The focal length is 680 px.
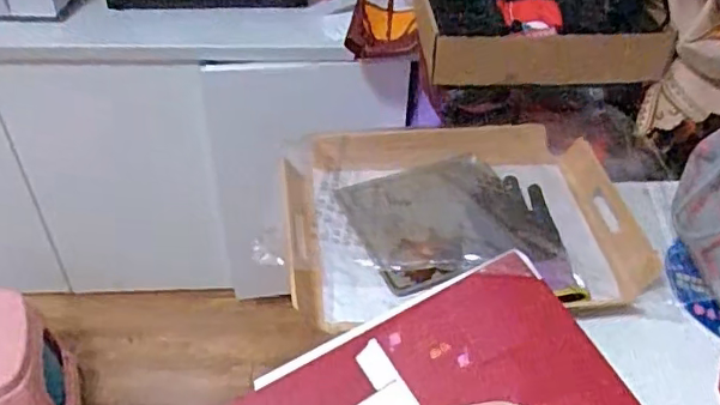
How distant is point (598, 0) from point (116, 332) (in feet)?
4.010

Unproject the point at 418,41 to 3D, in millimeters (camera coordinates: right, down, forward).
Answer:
(96, -264, 1100)

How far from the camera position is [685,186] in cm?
82.2

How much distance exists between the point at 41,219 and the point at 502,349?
41.46 inches

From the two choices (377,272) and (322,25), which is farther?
(322,25)

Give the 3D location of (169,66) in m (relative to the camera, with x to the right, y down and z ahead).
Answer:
(-0.327, -0.234, 1.172)

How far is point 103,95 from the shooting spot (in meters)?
1.210

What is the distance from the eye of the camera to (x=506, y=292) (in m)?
0.731

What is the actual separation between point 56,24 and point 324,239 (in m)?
0.660

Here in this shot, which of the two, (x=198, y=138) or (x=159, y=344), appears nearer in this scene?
(x=198, y=138)

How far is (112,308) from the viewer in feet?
5.159

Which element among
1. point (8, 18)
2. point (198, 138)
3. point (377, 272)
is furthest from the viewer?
point (198, 138)

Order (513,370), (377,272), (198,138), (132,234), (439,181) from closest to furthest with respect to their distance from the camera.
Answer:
(513,370), (377,272), (439,181), (198,138), (132,234)

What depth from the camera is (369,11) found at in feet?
3.900

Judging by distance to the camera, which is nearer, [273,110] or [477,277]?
[477,277]

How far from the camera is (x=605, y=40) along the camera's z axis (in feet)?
3.274

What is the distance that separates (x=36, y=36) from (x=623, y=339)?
1.014 meters

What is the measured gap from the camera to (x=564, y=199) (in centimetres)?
89.5

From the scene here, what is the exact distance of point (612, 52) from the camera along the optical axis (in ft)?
3.282

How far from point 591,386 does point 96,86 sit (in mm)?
947

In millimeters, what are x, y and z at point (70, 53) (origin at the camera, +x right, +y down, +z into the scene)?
(-489, -252, 1154)

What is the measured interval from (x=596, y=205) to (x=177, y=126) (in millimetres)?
762

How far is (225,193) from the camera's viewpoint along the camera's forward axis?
1391 millimetres
